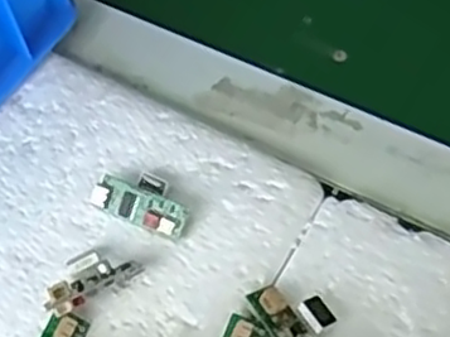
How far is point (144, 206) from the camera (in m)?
0.325
